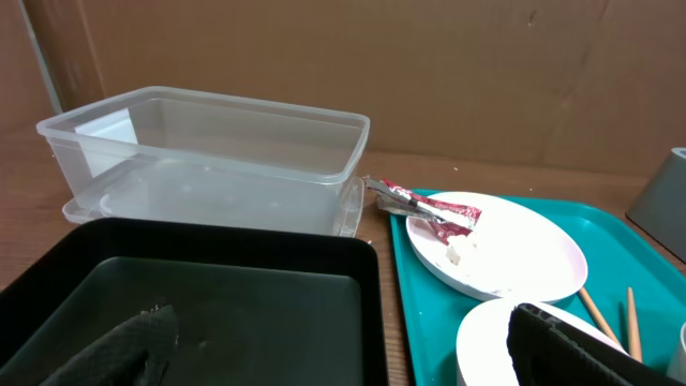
Query: To push the white plate located at x=539, y=272 off the nearer of the photo's left and right edges, which side of it do I poke, left or right? Answer in JSON.
Result: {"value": "left"}
Query: If a hand at the photo's centre reaches for the teal tray located at x=627, y=264, does it go right or left? Answer in JSON.
Result: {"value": "right"}
